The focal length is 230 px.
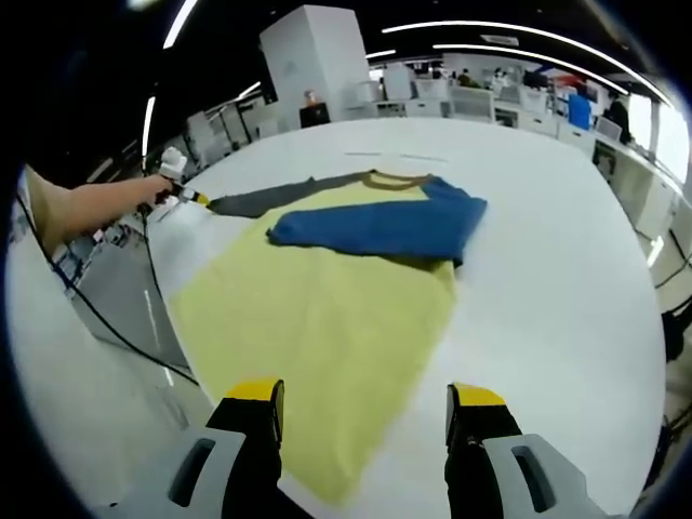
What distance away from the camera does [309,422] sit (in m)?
0.141

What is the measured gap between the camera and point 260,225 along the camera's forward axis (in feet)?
1.215

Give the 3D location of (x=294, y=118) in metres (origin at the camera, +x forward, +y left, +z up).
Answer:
(2.561, 0.852, 2.186)

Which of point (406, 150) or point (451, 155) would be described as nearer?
point (451, 155)

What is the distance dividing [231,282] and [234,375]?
14.0 cm

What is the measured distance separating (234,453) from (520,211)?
1.213 feet

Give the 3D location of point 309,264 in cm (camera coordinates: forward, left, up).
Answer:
(26.4, 5.4, 1.3)

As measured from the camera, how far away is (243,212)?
442mm

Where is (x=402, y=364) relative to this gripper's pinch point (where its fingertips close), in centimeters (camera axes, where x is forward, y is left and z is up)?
(3.2, -2.3, -1.1)

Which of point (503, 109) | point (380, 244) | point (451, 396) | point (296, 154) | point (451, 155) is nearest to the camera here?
point (451, 396)

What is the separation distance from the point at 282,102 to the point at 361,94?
125.9cm

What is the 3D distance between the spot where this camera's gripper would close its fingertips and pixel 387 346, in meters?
0.048

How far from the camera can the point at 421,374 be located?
0.495 ft

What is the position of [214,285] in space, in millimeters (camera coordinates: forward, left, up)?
(283, 202, -15)

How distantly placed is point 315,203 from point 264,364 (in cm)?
28.0

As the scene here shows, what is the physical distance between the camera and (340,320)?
0.201 m

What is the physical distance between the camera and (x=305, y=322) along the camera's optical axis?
0.208m

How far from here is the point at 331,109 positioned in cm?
226.6

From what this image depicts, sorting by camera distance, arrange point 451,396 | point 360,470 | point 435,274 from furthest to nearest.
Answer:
point 435,274
point 360,470
point 451,396

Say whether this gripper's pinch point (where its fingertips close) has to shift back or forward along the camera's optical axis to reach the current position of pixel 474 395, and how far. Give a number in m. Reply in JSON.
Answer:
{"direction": "back", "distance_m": 0.050}

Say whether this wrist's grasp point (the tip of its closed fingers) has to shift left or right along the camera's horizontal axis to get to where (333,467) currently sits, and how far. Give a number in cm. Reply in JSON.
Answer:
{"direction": "left", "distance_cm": 2.6}

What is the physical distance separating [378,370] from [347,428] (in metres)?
0.050

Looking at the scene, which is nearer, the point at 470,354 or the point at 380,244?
the point at 470,354

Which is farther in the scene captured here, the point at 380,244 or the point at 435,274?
the point at 380,244

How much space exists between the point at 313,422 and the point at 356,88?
2.958m

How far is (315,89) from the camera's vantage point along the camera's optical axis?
6.982 feet

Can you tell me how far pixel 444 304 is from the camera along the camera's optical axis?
0.607ft
